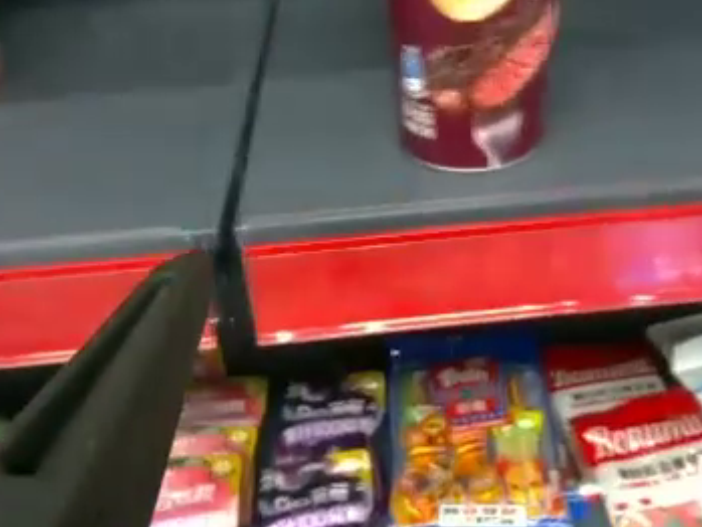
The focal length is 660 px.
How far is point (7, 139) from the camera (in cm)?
34.0
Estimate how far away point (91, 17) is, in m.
0.46
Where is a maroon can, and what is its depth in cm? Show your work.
Position in the image: (471, 53)
Endpoints: (397, 51), (552, 51)
Apparent size = 552 − 397 = 155 px
Actual size ≈ 6.1 cm
Distance = focal length × actual size / apparent size = 660 × 6.1 / 155 = 26.0 cm
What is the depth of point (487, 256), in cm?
25.8
